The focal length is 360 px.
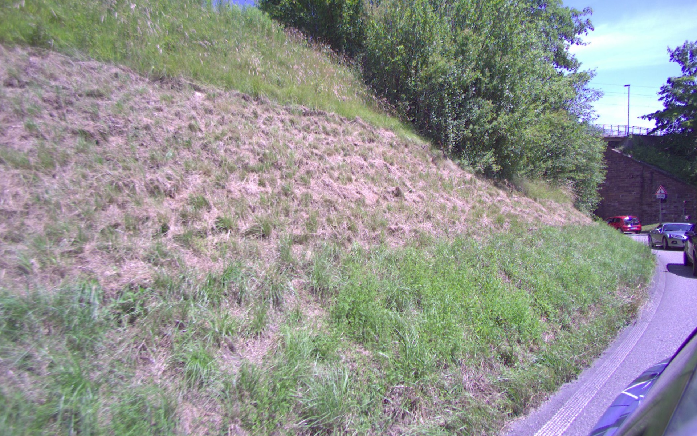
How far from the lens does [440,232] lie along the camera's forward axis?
4996 mm

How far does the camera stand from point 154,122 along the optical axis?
4.49 meters

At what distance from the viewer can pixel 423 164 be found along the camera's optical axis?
25.7 feet

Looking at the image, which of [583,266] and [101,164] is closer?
[101,164]

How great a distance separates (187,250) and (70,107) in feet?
8.41

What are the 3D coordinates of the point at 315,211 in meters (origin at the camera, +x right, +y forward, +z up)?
(-0.33, 4.19, 0.02)

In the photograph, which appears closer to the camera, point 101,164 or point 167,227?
point 167,227

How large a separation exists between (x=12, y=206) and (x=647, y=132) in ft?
158

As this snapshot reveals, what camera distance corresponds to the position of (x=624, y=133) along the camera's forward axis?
35.9 meters

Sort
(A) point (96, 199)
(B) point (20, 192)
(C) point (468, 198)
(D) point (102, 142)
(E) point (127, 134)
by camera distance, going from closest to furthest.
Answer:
(B) point (20, 192) < (A) point (96, 199) < (D) point (102, 142) < (E) point (127, 134) < (C) point (468, 198)

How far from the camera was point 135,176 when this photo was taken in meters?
3.45

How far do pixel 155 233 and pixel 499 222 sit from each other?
5.71 meters

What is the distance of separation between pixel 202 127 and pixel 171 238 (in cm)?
238

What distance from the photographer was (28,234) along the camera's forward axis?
8.06ft

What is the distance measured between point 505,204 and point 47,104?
307 inches

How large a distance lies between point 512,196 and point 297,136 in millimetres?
5693

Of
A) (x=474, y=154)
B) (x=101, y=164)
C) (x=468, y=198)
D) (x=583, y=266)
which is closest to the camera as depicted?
(x=101, y=164)

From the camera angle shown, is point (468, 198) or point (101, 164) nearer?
point (101, 164)

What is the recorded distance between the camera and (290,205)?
4086 millimetres

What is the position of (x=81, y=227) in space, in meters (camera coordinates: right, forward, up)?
(-1.96, 2.69, -0.10)

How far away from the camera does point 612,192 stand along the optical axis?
36.5m

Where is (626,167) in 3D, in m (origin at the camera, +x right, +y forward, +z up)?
(27.81, 35.48, 4.40)

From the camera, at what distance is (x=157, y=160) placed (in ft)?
12.6
